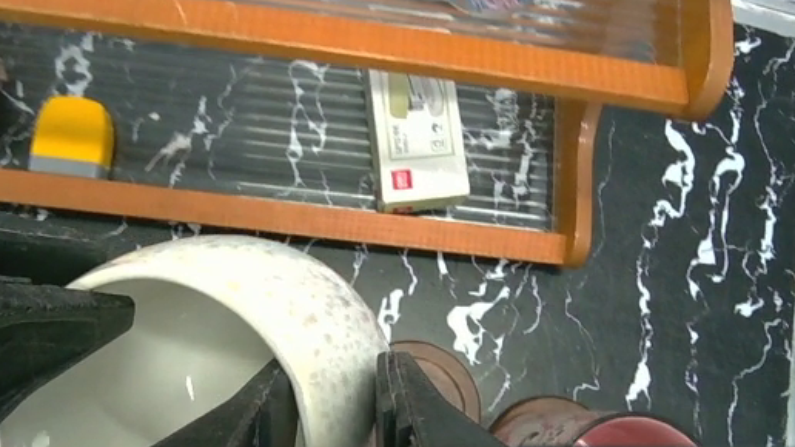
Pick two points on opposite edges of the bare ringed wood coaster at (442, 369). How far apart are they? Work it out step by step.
Real size ~ 6.3 cm
Opposite edges: (409, 341), (482, 405)
Size in pixels = sqrt((482 - 409)**2 + (405 - 341)**2) = 97 px
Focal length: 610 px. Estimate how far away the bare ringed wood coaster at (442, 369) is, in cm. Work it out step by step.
Depth = focal length * real size / size in pixels = 610 * 6.3 / 97 = 39.6 cm
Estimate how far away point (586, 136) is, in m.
0.393
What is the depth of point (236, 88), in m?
0.419
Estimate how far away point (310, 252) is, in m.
0.406
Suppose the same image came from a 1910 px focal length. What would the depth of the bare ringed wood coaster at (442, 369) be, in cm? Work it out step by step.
Depth = focal length * real size / size in pixels = 1910 * 6.3 / 97 = 124.1 cm
